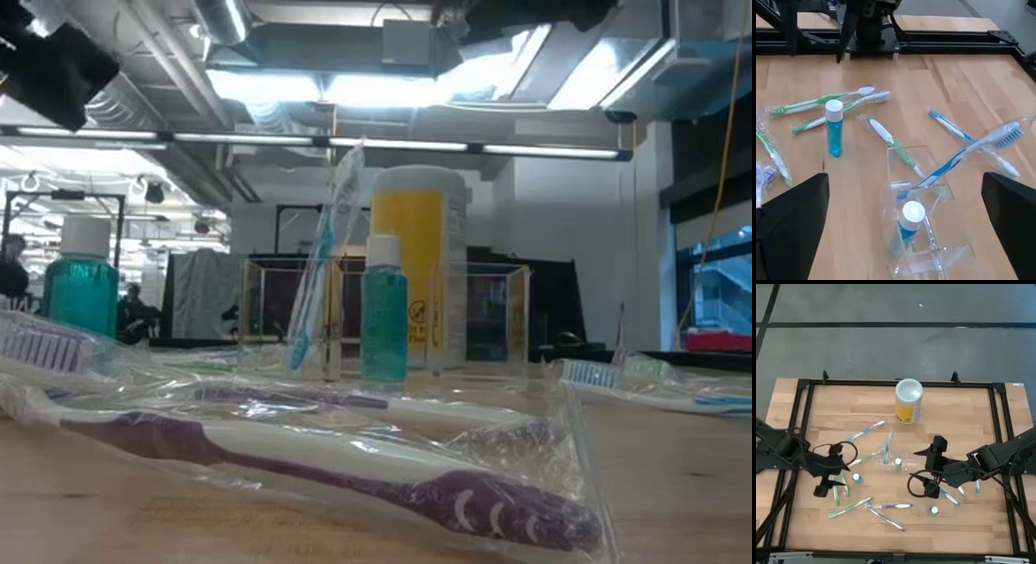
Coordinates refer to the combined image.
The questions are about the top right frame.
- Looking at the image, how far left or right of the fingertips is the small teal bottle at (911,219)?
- For the small teal bottle at (911,219): 1.4 cm right.
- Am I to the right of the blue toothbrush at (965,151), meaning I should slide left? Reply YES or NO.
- NO
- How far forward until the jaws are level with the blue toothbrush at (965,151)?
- 14.6 cm or so.
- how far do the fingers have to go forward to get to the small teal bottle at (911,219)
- Close to 10.9 cm.
